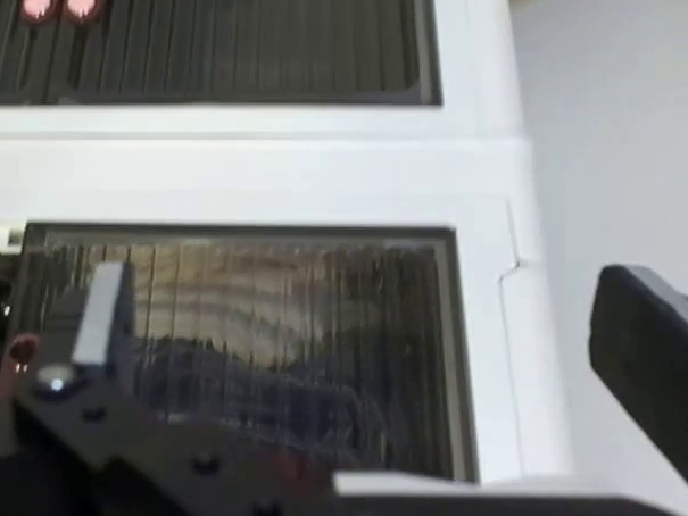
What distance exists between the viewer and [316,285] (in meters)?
0.400

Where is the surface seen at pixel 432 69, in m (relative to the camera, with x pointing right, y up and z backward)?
(0.043, 0.094, -0.422)

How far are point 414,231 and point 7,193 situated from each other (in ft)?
0.635

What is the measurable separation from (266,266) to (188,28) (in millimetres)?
137

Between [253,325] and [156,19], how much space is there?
0.172 metres

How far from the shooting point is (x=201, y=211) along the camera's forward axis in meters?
0.384

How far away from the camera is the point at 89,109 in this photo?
1.325 ft

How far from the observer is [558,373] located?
36.4 cm

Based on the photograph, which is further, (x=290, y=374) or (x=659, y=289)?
(x=290, y=374)

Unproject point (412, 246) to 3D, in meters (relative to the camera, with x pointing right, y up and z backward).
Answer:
(0.030, 0.006, -0.390)

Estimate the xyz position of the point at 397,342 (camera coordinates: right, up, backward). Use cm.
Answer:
(2.3, -3.8, -39.1)

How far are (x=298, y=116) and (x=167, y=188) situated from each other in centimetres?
7.3

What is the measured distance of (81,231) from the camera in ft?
1.249

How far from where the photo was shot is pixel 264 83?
1.367 ft

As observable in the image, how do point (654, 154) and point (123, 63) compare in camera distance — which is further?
point (654, 154)

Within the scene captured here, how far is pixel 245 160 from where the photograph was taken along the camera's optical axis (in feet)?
1.298

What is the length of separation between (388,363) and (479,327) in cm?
4.7

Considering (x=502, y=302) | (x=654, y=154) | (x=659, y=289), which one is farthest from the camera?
(x=654, y=154)

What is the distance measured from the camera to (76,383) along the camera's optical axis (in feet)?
0.358

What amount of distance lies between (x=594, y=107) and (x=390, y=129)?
1.285 ft

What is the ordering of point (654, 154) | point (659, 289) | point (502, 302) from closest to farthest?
point (659, 289) → point (502, 302) → point (654, 154)

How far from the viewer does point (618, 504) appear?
0.347 ft

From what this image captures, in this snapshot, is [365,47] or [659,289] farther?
[365,47]
